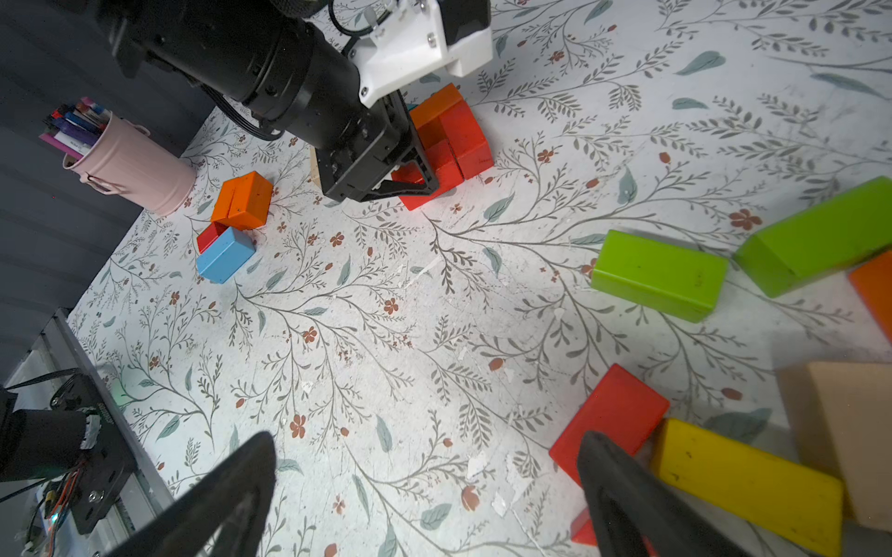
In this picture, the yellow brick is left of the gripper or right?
right

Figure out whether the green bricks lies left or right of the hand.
right

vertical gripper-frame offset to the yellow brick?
down 51 millimeters

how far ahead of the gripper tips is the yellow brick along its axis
around 22 millimeters

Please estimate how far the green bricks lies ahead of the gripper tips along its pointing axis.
around 98 millimeters

